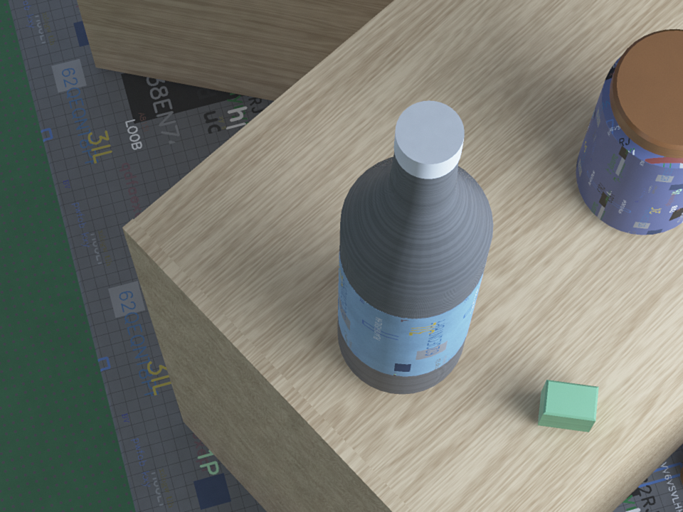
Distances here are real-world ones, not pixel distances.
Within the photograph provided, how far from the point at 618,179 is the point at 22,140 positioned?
4.596ft

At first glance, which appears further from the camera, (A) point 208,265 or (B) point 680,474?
(B) point 680,474

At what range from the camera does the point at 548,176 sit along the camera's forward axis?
1081 millimetres

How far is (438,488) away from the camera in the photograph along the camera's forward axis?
3.333 feet

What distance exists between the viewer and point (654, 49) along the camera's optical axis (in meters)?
0.963

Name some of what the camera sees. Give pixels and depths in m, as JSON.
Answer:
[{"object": "bottle", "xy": [412, 256], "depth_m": 0.837}]

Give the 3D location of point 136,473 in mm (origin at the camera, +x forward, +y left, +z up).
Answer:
(1513, 177, -187)

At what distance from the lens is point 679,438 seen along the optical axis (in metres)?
1.375

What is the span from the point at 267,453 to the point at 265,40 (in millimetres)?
417

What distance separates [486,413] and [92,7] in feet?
2.128

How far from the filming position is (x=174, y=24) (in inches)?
59.69

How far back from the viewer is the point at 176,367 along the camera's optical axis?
4.321 feet

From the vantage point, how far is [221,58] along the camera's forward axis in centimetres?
156.3

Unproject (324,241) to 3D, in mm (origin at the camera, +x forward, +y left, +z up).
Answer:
(1065, 11, 9)

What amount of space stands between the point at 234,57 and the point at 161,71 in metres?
0.093

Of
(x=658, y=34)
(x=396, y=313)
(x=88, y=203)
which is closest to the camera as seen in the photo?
(x=396, y=313)

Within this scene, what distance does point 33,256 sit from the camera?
2224 mm

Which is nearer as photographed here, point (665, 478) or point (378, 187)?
point (378, 187)
